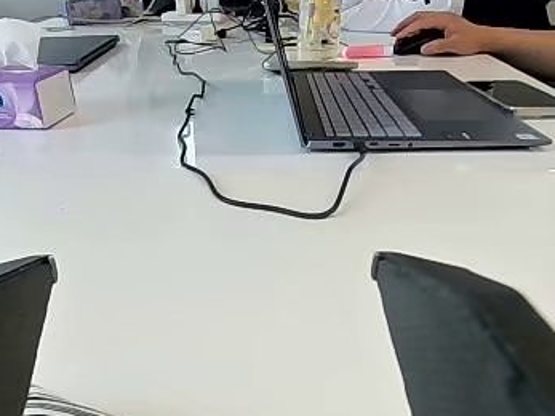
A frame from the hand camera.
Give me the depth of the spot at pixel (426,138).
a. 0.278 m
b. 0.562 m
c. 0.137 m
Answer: b. 0.562 m
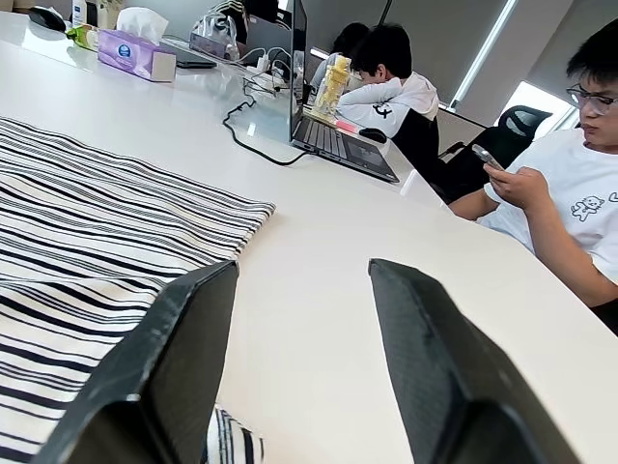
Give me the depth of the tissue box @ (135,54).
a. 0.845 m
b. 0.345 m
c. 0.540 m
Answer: c. 0.540 m
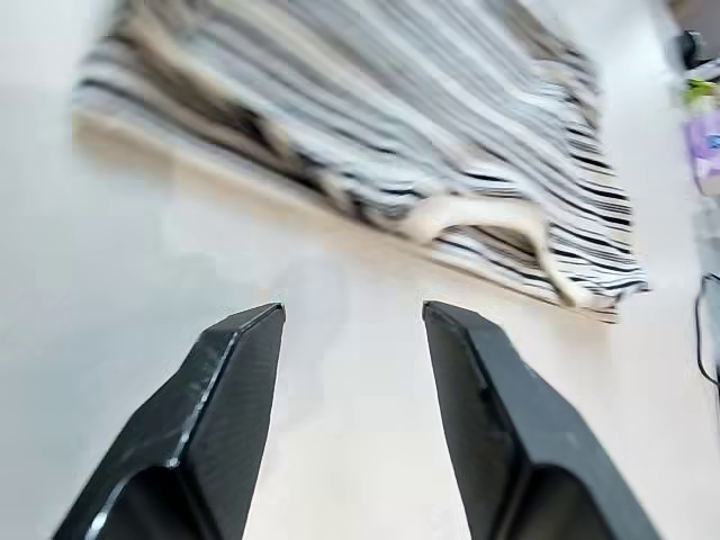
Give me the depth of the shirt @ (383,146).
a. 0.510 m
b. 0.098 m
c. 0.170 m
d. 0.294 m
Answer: c. 0.170 m
